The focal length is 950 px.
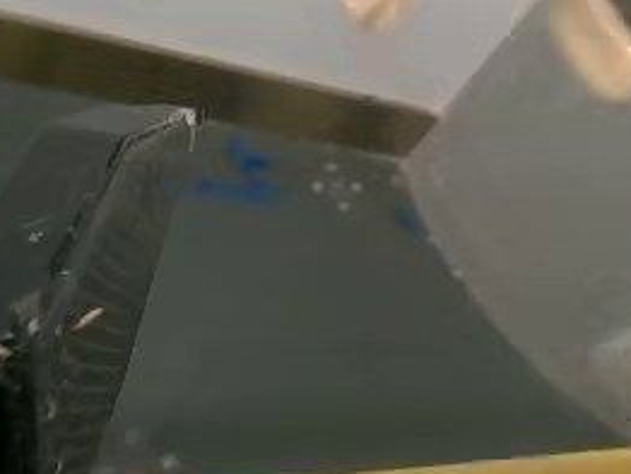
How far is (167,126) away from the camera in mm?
92

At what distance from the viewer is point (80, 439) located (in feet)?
0.256

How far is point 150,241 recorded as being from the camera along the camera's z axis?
3.57 inches

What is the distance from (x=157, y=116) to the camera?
9.5 centimetres

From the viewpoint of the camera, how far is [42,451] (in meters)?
0.070

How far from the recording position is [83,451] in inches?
3.09

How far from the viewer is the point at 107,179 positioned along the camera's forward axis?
7.7 centimetres
